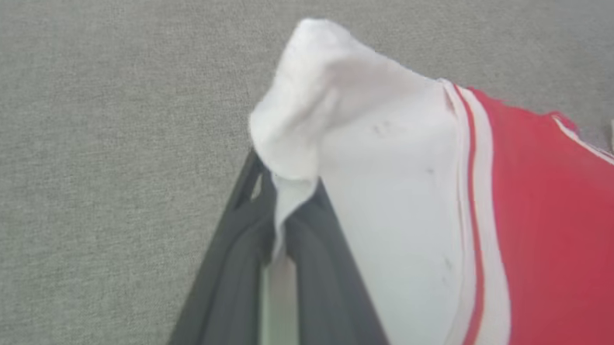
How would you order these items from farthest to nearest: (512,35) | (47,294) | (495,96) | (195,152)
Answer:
(512,35) → (495,96) → (195,152) → (47,294)

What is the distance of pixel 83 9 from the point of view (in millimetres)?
265

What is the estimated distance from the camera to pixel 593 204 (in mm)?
229

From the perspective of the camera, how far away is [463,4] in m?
0.325

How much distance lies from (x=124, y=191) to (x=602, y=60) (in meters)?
0.379

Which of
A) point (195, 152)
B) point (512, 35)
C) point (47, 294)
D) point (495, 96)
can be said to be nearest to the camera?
point (47, 294)

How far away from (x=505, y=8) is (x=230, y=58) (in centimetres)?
25.5

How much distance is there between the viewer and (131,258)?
18.8cm

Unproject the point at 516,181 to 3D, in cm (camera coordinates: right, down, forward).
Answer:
(12.3, 0.5, 22.6)

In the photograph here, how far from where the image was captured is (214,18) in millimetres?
274

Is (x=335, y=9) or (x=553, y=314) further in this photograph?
(x=335, y=9)

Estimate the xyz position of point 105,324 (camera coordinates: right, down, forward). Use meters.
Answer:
(-0.090, 0.068, 0.175)

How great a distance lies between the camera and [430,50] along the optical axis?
0.931ft

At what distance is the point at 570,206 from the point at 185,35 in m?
0.272

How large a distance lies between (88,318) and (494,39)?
333 millimetres

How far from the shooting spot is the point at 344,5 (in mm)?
302

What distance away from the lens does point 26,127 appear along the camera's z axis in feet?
0.691

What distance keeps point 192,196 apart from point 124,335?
7.0cm

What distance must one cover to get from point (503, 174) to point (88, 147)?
23.8 cm

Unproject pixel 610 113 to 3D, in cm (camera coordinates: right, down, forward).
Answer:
(22.7, -4.4, 27.9)

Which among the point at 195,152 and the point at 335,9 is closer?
the point at 195,152

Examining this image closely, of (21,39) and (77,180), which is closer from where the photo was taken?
(77,180)

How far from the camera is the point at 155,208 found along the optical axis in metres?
0.200
